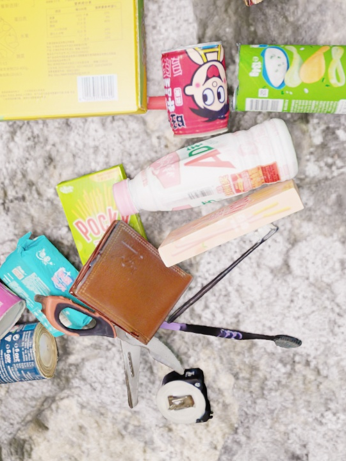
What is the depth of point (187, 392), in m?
0.738
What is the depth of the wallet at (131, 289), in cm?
66.6
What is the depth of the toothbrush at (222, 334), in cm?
72.7
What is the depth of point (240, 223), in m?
0.638
